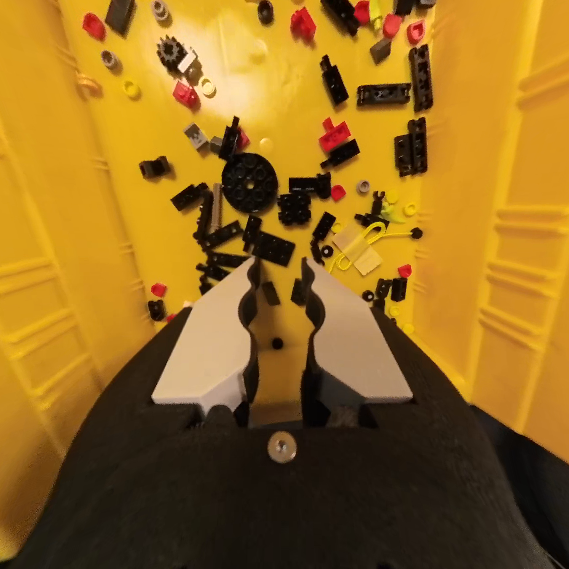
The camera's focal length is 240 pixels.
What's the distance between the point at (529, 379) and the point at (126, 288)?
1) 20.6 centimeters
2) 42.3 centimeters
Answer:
1)
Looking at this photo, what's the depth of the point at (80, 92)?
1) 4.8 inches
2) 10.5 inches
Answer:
1)
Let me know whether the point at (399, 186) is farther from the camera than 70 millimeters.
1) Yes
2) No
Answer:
1)
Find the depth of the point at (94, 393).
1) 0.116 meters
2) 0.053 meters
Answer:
1)
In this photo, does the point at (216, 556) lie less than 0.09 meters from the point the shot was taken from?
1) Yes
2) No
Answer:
1)
